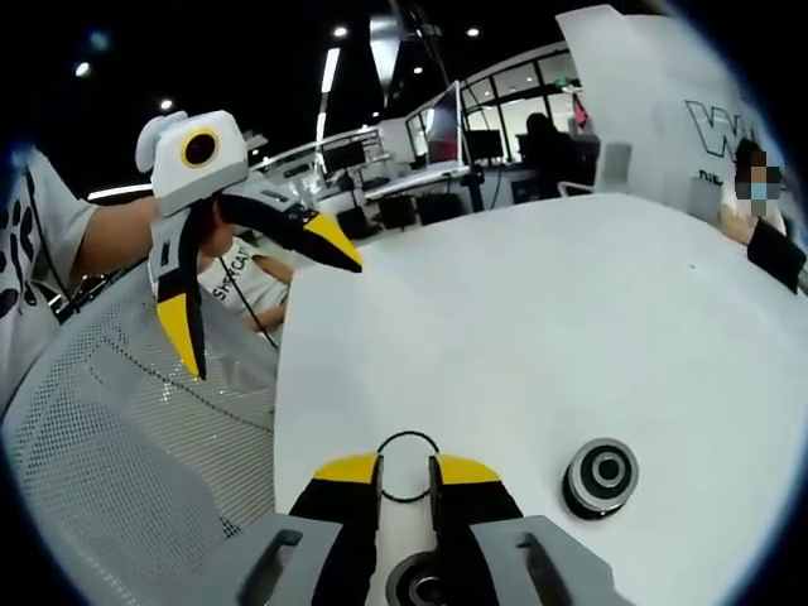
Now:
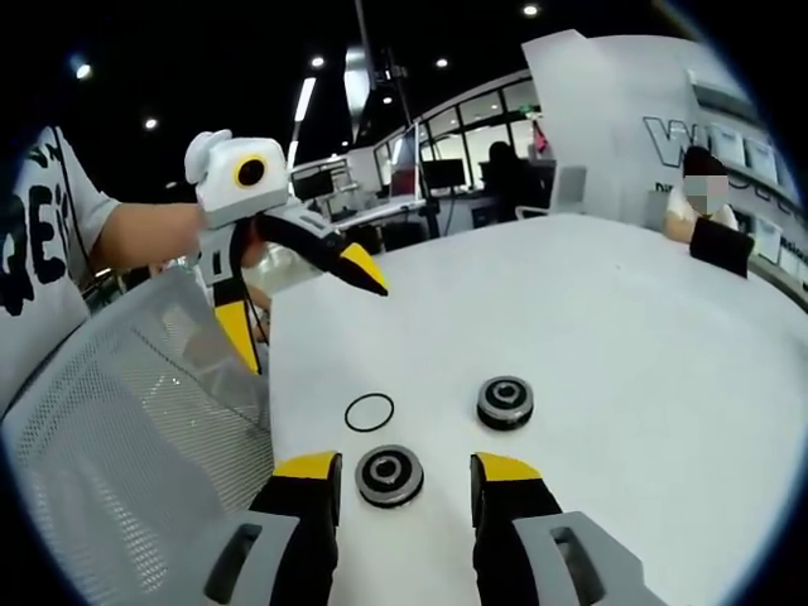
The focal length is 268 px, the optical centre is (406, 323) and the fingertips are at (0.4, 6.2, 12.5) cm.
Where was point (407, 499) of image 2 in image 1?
out of view
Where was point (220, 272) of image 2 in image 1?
[167, 263]
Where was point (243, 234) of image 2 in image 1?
[204, 217]
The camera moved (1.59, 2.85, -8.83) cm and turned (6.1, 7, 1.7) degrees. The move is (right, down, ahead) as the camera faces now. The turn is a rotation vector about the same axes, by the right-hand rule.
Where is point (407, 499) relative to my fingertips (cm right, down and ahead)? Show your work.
Same point in image 1: out of view, so can't triangulate
Depth by eye ≈ 13.5 cm
Right of the camera ≈ 0.1 cm
Down from the camera ≈ 10.5 cm
From the fingertips = (right, down, depth) - fingertips = (0.1, 10.5, 13.5) - (0.4, 6.2, 12.5) = (-0.3, 4.3, 1.0) cm
Would the fingertips close on that exact spot? no
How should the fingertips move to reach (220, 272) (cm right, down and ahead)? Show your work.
Same point in image 1: (167, 263)
Lens distortion: too large to triangulate
Depth by eye ≈ 15.5 cm
Right of the camera ≈ -13.2 cm
Down from the camera ≈ -3.7 cm
From the fingertips = (right, down, depth) - fingertips = (-13.2, -3.7, 15.5) - (0.4, 6.2, 12.5) = (-13.6, -9.9, 3.0) cm
Would the fingertips close on that exact spot? no
